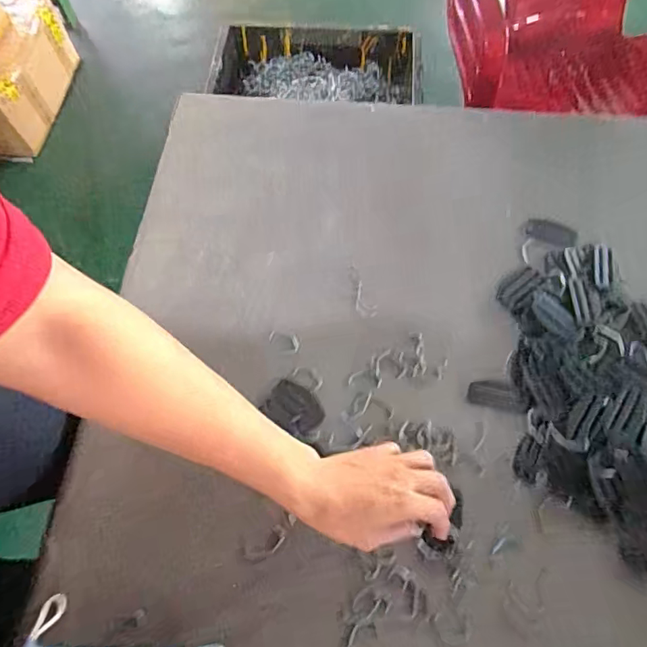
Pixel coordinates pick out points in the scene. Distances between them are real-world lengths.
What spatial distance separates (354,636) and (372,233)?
406mm

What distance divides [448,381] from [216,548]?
10.98 inches

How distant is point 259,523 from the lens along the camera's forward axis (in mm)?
473

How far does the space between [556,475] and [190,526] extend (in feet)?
1.147

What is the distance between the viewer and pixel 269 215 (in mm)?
617

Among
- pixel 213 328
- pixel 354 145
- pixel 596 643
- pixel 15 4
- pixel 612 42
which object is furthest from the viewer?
pixel 15 4

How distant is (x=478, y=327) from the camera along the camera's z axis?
0.544 m

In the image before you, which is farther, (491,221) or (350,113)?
(350,113)

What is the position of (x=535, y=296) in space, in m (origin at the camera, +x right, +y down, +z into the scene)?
(0.234, -0.030, 0.555)

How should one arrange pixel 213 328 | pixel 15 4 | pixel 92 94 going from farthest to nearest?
pixel 92 94
pixel 15 4
pixel 213 328

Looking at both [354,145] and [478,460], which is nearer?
[478,460]

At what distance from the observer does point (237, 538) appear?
469mm

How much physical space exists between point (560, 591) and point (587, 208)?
0.435 m

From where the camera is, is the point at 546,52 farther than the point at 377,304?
Yes

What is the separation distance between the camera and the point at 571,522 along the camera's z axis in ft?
1.506

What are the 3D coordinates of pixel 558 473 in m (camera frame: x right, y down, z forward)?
(0.222, 0.142, 0.474)

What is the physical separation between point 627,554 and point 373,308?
1.072ft

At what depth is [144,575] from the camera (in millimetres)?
458

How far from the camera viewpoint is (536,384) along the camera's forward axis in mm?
509

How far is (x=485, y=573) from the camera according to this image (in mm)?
445

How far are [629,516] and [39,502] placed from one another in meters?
0.587

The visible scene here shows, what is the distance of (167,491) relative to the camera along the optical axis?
0.486 meters

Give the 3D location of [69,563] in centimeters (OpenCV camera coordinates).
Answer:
(-23.1, 21.9, 45.8)
